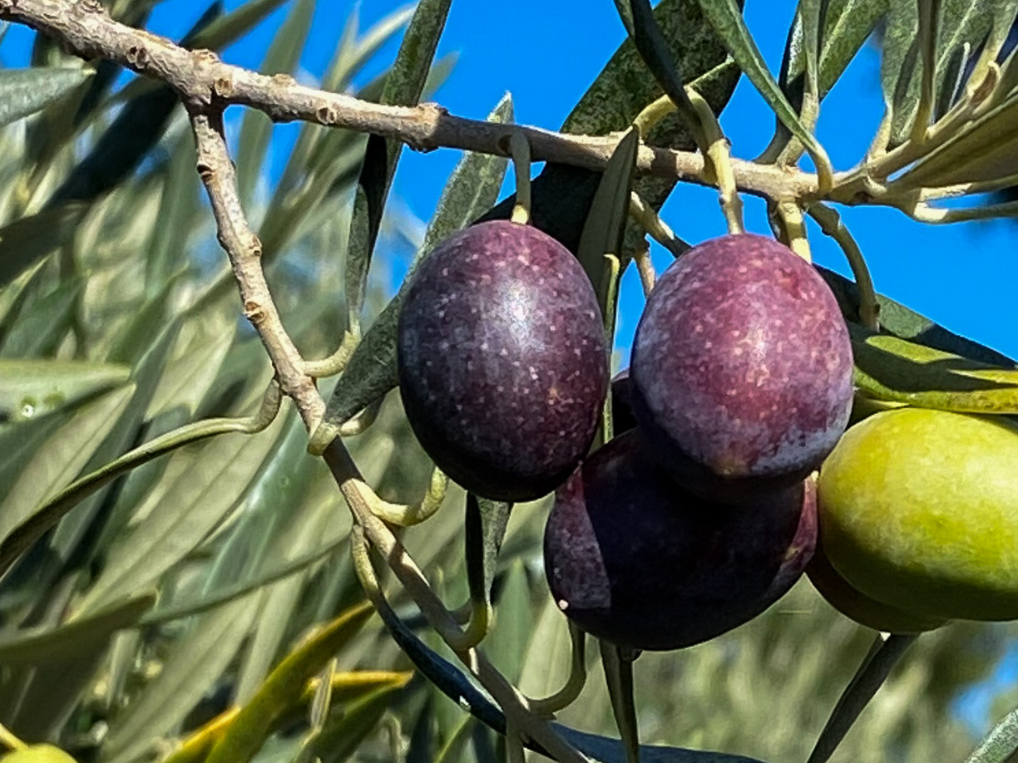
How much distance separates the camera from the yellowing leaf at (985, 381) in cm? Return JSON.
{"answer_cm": 23}

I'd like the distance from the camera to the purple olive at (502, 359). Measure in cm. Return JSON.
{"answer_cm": 22}

